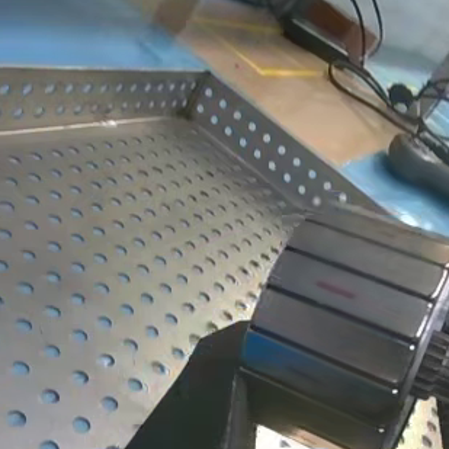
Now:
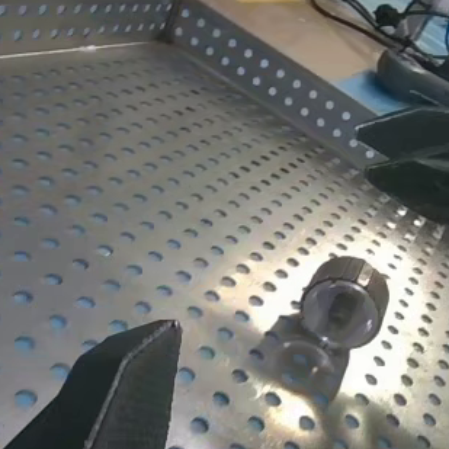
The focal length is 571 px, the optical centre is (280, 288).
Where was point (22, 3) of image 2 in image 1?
[49, 83]
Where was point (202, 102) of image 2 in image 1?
[217, 186]
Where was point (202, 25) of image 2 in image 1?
[224, 106]
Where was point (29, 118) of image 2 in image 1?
[43, 202]
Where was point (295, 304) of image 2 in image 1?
hidden
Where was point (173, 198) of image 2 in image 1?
[181, 298]
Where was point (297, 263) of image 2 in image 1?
hidden
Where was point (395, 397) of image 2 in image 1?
out of view
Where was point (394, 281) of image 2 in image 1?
hidden
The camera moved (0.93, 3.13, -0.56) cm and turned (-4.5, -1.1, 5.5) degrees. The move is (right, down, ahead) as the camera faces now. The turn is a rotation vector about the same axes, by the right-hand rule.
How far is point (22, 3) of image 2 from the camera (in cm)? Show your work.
In image 1: (49, 83)
Lens distortion: too large to triangulate
Estimated depth ~ 30.4 cm
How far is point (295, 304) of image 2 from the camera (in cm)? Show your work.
In image 1: hidden, so can't triangulate
Estimated depth ~ 26.0 cm
